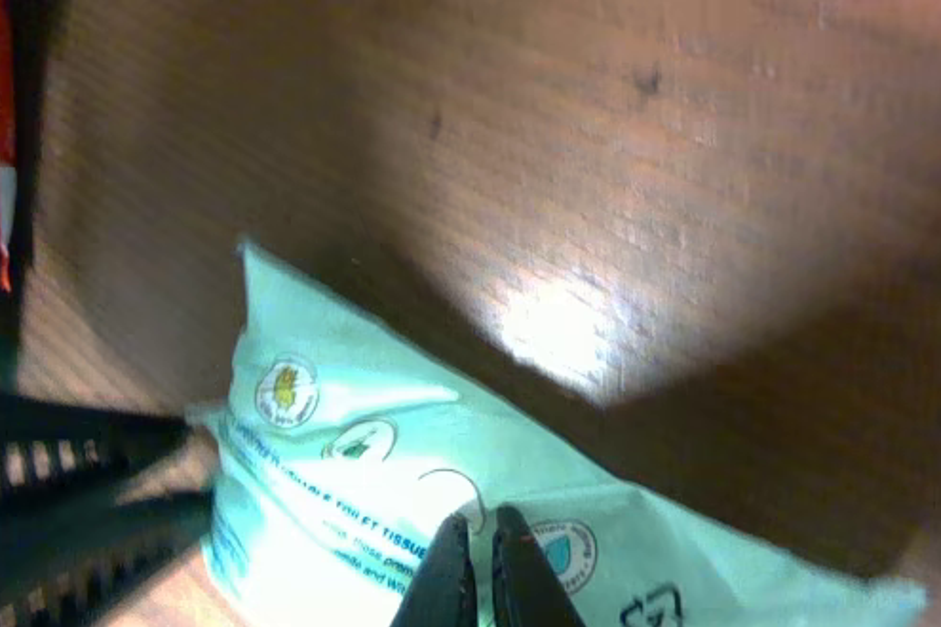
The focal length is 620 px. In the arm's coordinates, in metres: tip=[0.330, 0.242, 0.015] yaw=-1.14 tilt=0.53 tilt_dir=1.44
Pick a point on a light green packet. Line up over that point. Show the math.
Light green packet: pixel (369, 443)
Where the gripper would land: (529, 502)
Gap right in the picture ≈ -0.025 m
Gap up in the picture ≈ 0.013 m
Picture right, in the arm's axes = (cos(yaw), sin(yaw)) = (cos(-1.14), sin(-1.14)) = (0.418, -0.909)
Picture up, in the arm's axes = (-sin(yaw), cos(yaw)) = (0.909, 0.418)
Move = gap right * picture right + gap up * picture up = -0.025 * (0.418, -0.909) + 0.013 * (0.909, 0.418) = (0.001, 0.028) m
New position = tip + move = (0.330, 0.242) + (0.001, 0.028) = (0.331, 0.270) m
Distance to move = sqrt(0.001^2 + 0.028^2) = 0.028 m
Lined up already (within 0.02 m)? 0.028 >= 0.02, so no
